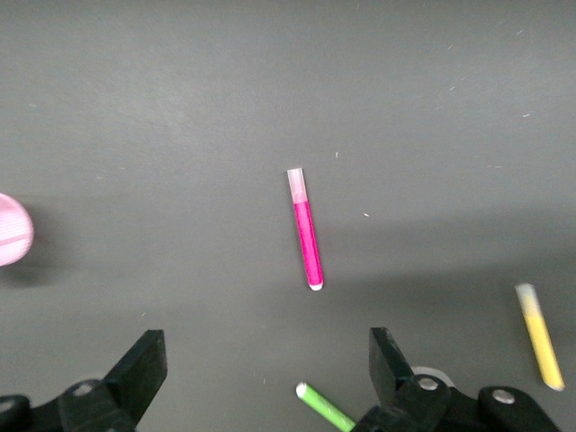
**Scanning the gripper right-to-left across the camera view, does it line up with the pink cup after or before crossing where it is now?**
after

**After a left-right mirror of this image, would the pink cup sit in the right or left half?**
right

